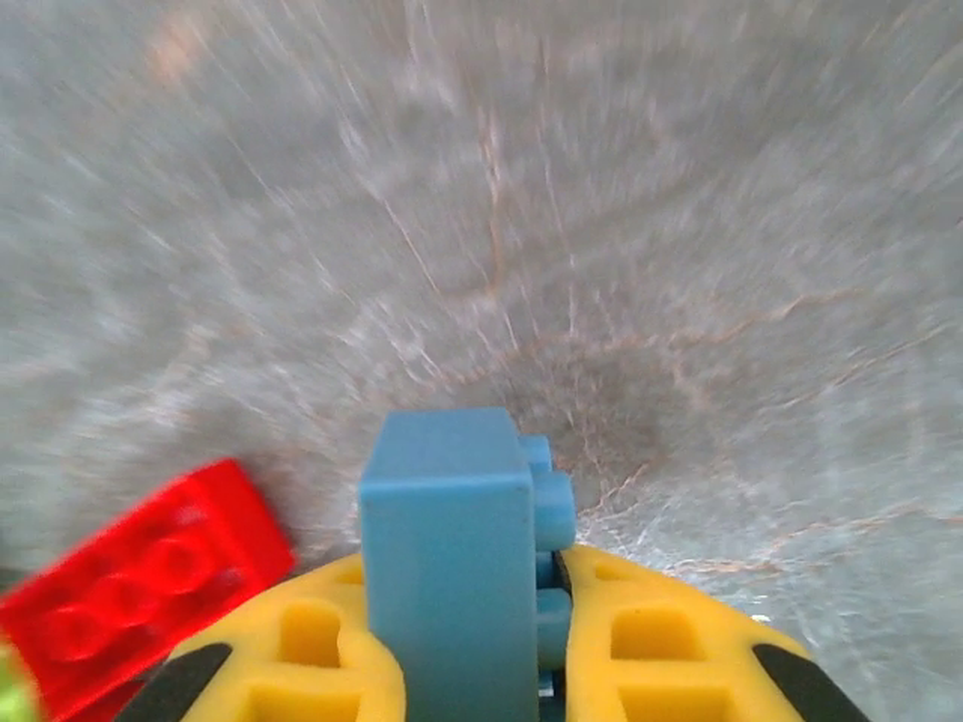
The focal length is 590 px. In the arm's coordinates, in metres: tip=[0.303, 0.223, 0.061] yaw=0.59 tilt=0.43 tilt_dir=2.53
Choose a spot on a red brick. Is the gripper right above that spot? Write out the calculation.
Red brick: at (143, 594)
Going straight down, the gripper lands at: (490, 577)
Offset right in the picture: about -0.087 m
Offset up in the picture: about -0.022 m
Picture right, in the arm's axes = (cos(yaw), sin(yaw)) = (cos(0.59), sin(0.59)) = (0.831, 0.556)
Picture up, in the arm's axes = (-sin(yaw), cos(yaw)) = (-0.556, 0.831)
Move = offset right * picture right + offset up * picture up = -0.087 * (0.831, 0.556) + (-0.022) * (-0.556, 0.831) = (-0.060, -0.067) m
Target = tip + move = (0.303, 0.223) + (-0.060, -0.067) = (0.243, 0.156) m
Length of the move = sqrt((-0.060)^2 + (-0.067)^2) = 0.090 m
Lined up (within 0.02 m)? 0.090 >= 0.02, so no
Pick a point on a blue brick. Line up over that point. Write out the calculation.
Blue brick: at (452, 542)
Going straight down, the gripper lands at: (490, 577)
Offset right in the picture: about 0.000 m
Offset up in the picture: about 0.017 m
Picture right, in the arm's axes = (cos(yaw), sin(yaw)) = (cos(0.59), sin(0.59)) = (0.831, 0.556)
Picture up, in the arm's axes = (-sin(yaw), cos(yaw)) = (-0.556, 0.831)
Move = offset right * picture right + offset up * picture up = 0.000 * (0.831, 0.556) + 0.017 * (-0.556, 0.831) = (-0.009, 0.014) m
Target = tip + move = (0.303, 0.223) + (-0.009, 0.014) = (0.294, 0.237) m
Length of the move = sqrt((-0.009)^2 + 0.014^2) = 0.017 m
Lined up already (within 0.02 m)? 0.017 < 0.02, so yes
